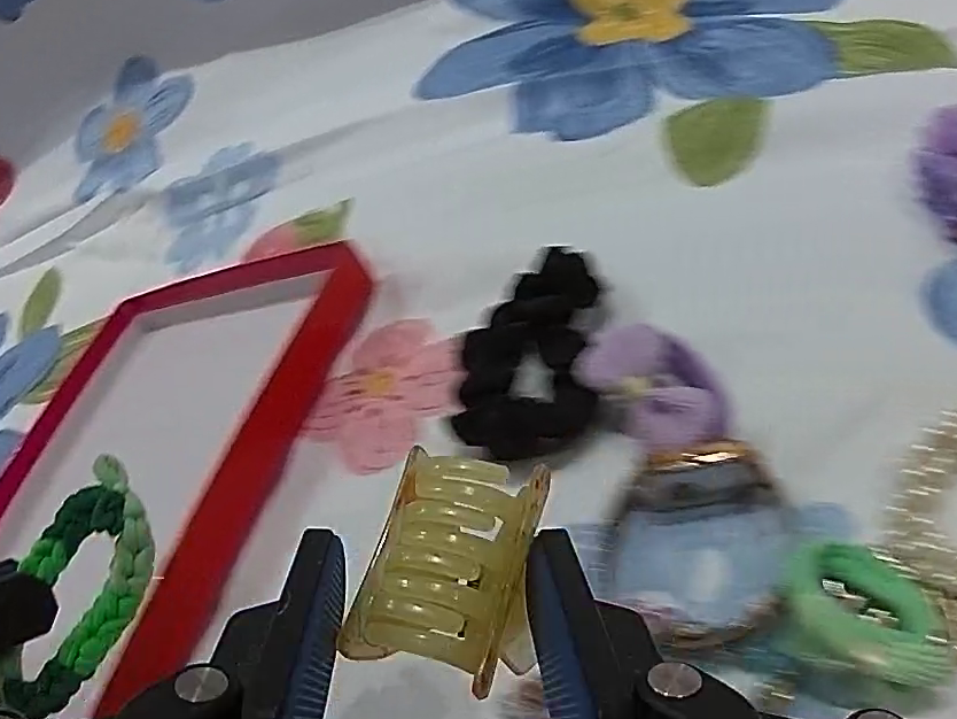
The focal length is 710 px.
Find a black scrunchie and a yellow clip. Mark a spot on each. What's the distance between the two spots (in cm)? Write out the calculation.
Black scrunchie: at (506, 426), depth ≈ 23.6 cm
Yellow clip: at (443, 586), depth ≈ 12.0 cm
Difference in the image plane ≈ 3.0 cm
Depth difference = 23.6 − 12.0 = 11.6 cm
Straight-line distance = √(difference in the image plane² + depth difference²) = √(3.0² + 11.6²) = 12.0 cm
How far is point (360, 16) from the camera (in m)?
0.481
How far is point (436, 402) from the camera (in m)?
0.278
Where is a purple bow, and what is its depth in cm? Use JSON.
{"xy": [672, 394], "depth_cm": 20.4}
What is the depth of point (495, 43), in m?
0.433
